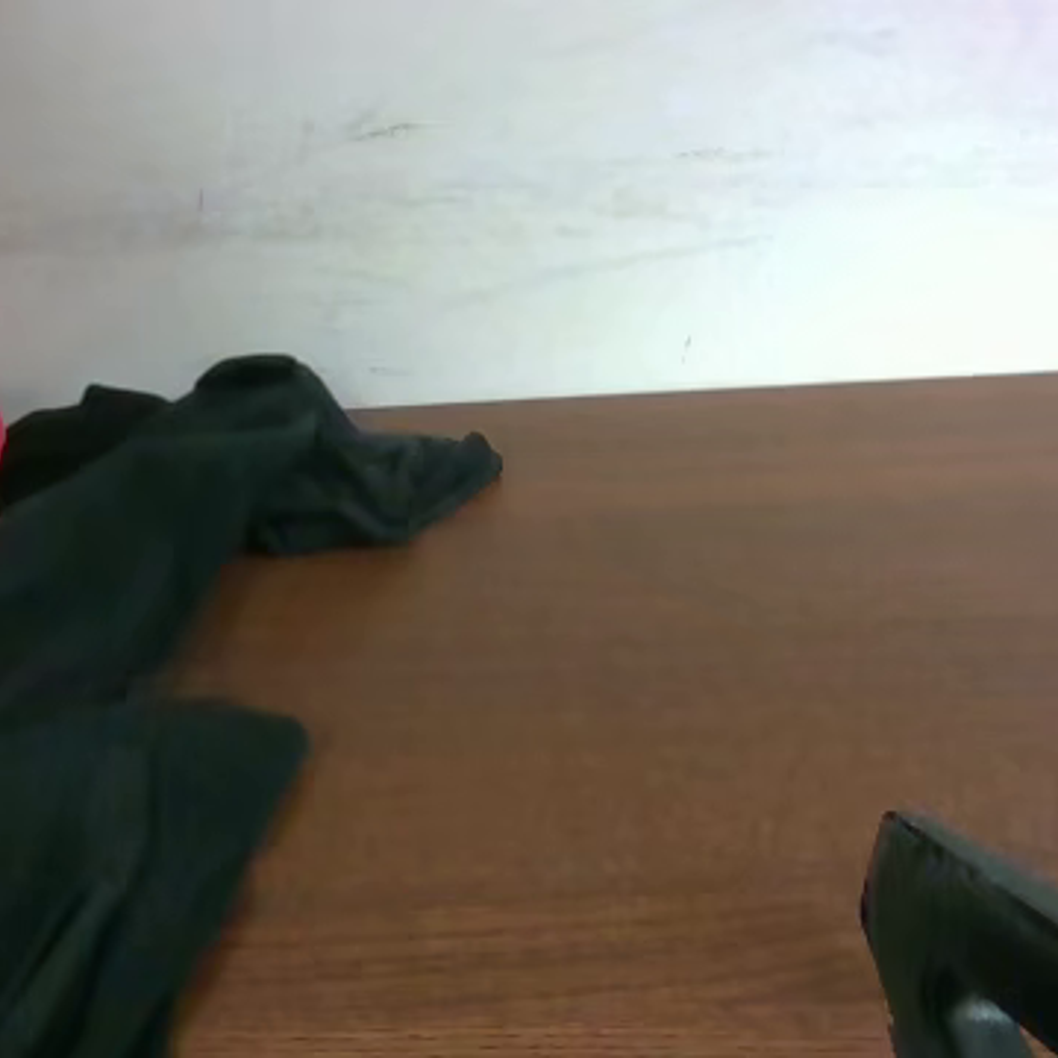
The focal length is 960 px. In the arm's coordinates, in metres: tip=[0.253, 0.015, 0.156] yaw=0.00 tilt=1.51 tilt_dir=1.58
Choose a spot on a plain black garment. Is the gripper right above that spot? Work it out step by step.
Plain black garment: at (380, 483)
Spot straight below the gripper: below the image
Gap right in the image: about -0.025 m
Gap up in the image: about 0.359 m
Image right, in the arm's axes = (cos(yaw), sin(yaw)) = (cos(0.00), sin(0.00)) = (1.000, 0.000)
Image up, in the arm's axes = (-sin(yaw), cos(yaw)) = (0.000, 1.000)
Move = gap right * image right + gap up * image up = -0.025 * (1.000, 0.000) + 0.359 * (0.000, 1.000) = (-0.025, 0.359) m
Target = tip + move = (0.253, 0.015) + (-0.025, 0.359) = (0.228, 0.374) m
Distance to move = sqrt((-0.025)^2 + 0.359^2) = 0.360 m
Lined up (within 0.02 m)? 0.360 >= 0.02, so no
